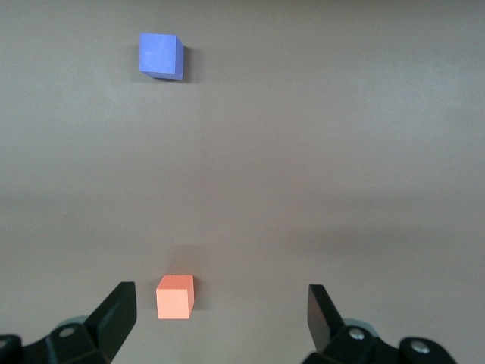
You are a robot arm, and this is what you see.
How much farther forward along the tool axis is the blue block than the fingertips? Measure in m. Tell me briefly. Looks like 0.347 metres.
Exercise: find the lateral displacement from the fingertips to the blue block. Measure in m. Answer in a sentence. I'd say 0.123 metres left.
On the wrist camera, does the arm need to shift up or down to be pointed dead at the blue block? Tell me briefly. Up, in the camera frame.
